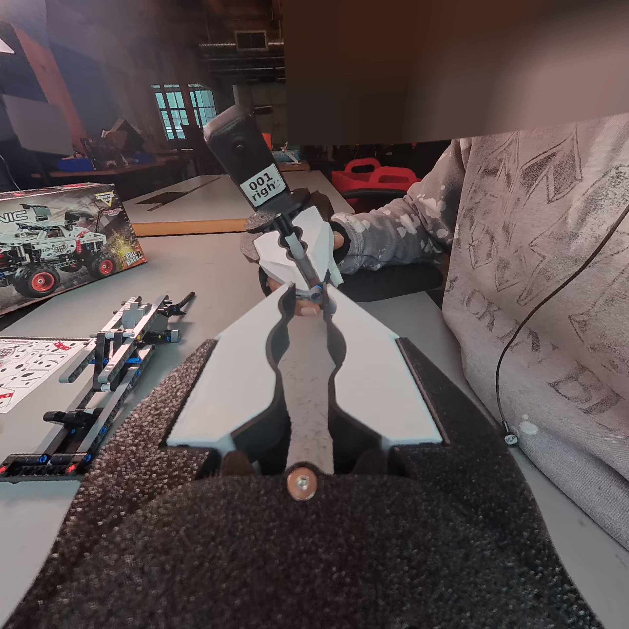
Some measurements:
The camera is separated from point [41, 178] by 2.37 m.
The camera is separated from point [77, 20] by 3.11 m.
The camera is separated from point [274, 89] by 4.85 m.
